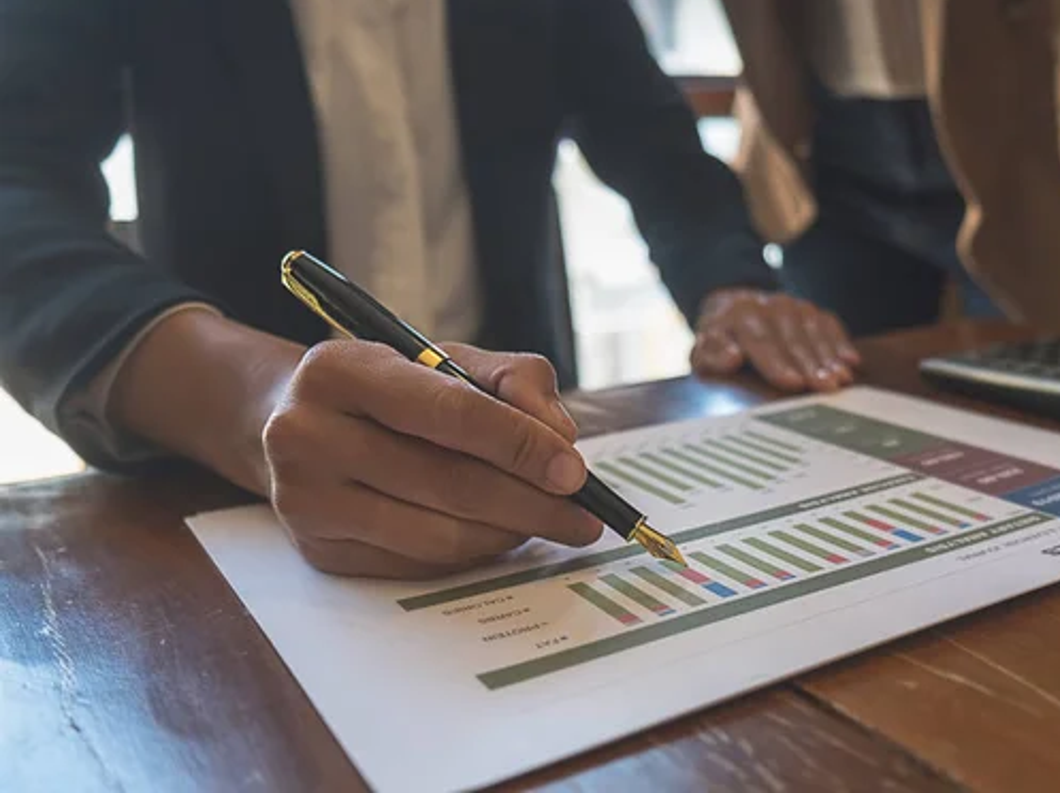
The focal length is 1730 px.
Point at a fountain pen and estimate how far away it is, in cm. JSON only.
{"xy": [421, 350], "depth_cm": 48.1}
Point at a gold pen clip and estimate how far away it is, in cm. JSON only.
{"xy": [306, 293], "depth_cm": 48.9}
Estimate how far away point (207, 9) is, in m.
0.724
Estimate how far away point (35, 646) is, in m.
0.437
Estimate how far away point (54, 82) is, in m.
0.676
